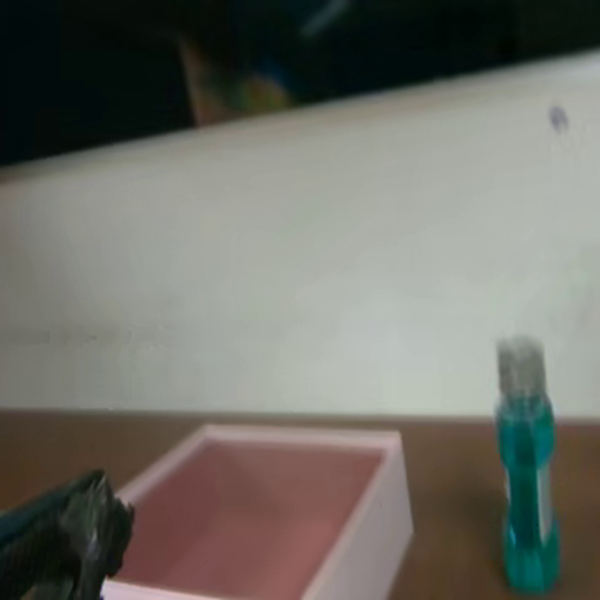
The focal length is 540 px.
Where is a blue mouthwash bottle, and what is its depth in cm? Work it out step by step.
Location: (525, 414)
Edges: (504, 465), (549, 463)
Size in pixels = √((549 - 504)² + (465 - 463)²) = 45 px
Physical size ≈ 3.0 cm
Distance = focal length · physical size / size in pixels = 540 · 3.0 / 45 = 36.0 cm
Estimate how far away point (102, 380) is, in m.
0.827
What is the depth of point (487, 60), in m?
0.572
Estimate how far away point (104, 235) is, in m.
0.753
